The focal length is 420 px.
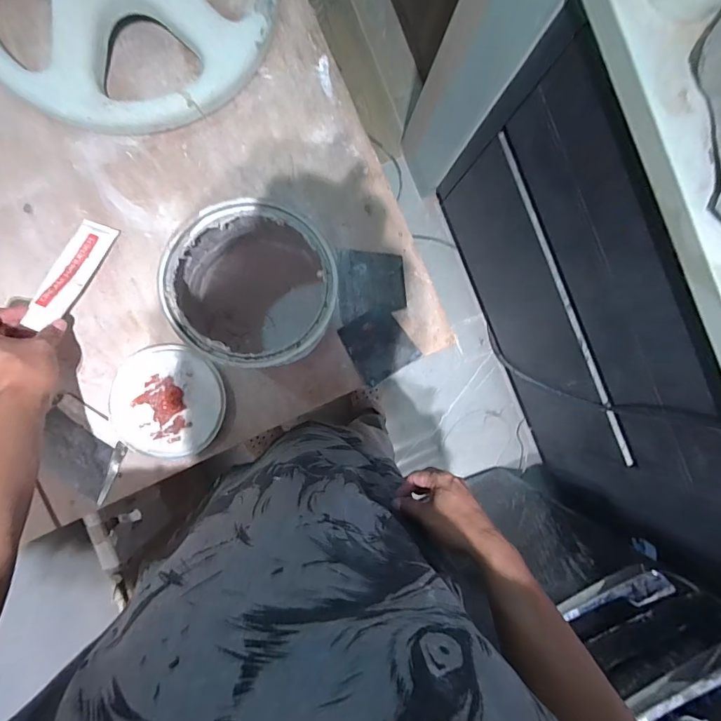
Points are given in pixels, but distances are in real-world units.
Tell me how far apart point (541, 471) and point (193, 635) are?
1344 mm

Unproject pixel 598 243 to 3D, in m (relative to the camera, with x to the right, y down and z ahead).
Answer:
(0.437, -0.216, 0.766)

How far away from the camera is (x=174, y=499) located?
1016 mm

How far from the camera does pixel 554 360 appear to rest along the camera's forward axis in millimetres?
1057

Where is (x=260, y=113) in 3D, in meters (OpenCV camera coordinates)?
(-0.141, -0.348, 0.587)

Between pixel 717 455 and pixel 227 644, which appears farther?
pixel 717 455

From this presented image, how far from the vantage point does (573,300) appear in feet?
2.936

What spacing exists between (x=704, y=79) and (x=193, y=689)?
2.754ft

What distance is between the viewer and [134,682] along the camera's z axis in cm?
25.1

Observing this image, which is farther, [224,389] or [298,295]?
[224,389]

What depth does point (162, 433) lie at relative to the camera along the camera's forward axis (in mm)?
569

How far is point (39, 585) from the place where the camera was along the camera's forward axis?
0.653m

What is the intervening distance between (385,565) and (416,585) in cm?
3.4

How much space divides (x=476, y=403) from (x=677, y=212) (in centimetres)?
89.3

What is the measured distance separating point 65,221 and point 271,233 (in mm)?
291

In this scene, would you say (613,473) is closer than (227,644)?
No

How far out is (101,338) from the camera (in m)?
0.568

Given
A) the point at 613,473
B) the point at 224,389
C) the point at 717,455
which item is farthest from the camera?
the point at 613,473

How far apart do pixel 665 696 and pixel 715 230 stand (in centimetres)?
58.4

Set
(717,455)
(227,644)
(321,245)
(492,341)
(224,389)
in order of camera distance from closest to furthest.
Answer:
(227,644) < (321,245) < (224,389) < (717,455) < (492,341)

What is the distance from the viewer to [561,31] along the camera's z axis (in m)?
0.655

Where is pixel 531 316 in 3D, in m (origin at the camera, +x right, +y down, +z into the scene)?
(0.449, -0.115, 1.097)

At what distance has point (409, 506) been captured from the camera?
1.752 ft
